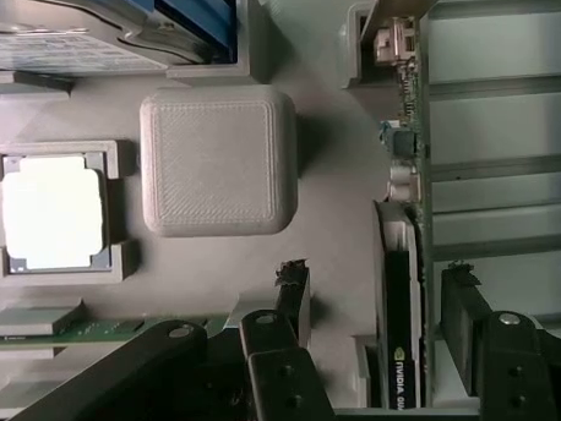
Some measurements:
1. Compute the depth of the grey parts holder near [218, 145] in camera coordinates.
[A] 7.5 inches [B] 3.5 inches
B
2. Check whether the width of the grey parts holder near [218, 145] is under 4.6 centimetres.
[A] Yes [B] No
A
